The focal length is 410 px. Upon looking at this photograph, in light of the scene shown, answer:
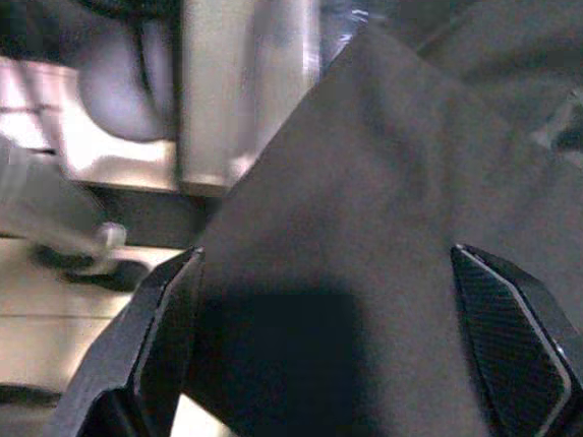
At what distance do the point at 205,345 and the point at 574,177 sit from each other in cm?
12.0

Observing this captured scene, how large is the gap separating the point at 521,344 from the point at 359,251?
0.05m

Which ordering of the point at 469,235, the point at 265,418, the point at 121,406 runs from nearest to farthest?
the point at 121,406, the point at 265,418, the point at 469,235

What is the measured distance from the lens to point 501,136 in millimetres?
126

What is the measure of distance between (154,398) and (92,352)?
0.050 ft

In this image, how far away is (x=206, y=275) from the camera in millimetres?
104

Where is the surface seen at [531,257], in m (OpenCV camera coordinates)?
(0.068, 0.011, 0.117)

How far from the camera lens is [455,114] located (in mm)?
132

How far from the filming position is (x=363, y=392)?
0.12m

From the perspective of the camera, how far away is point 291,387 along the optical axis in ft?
0.32

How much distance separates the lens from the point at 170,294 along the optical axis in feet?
0.25

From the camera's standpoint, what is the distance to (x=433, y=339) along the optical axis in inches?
4.07

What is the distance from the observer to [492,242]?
0.12 m

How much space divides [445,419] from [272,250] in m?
0.06

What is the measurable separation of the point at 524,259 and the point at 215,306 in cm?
8.7

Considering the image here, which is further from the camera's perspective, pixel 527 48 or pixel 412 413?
pixel 527 48

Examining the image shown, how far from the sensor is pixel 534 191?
4.81 inches

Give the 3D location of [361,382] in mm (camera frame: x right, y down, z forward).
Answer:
(19, 43, 110)

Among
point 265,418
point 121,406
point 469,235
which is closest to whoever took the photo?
point 121,406

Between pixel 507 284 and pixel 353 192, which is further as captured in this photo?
pixel 353 192

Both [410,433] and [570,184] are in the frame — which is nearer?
[410,433]

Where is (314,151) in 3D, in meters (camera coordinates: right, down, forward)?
(0.007, -0.020, 0.122)

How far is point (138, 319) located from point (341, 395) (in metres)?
0.05
